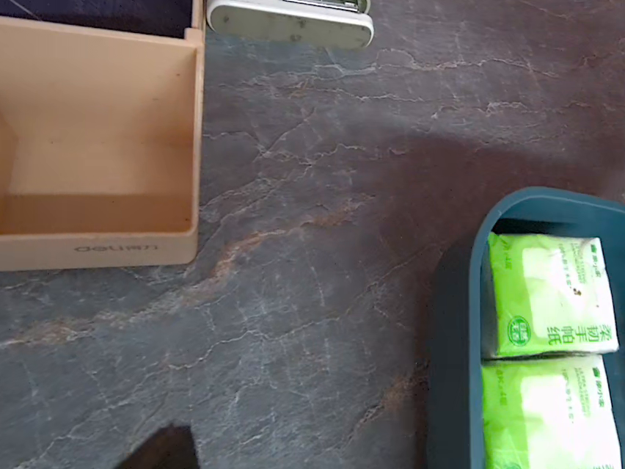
(1) I'd like the distance from the camera to point (x=216, y=197). Report lengths in centimetres. Leave out the unit.
Solution: 29.6
(2) Estimate, in the real 3D scene, the distance from point (x=6, y=432) to point (x=518, y=55). Report lengths in centimetres. Leave out the unit.
Solution: 38.4
(3) Distance from camera: which is greater, point (x=99, y=190) or point (x=518, y=55)?
Solution: point (x=518, y=55)
(4) Point (x=60, y=123) — depth (centimetres)? Leave out the unit.
Solution: 26.6
(5) is point (x=6, y=432) closer than 60 cm to the camera
Yes or no?
Solution: yes
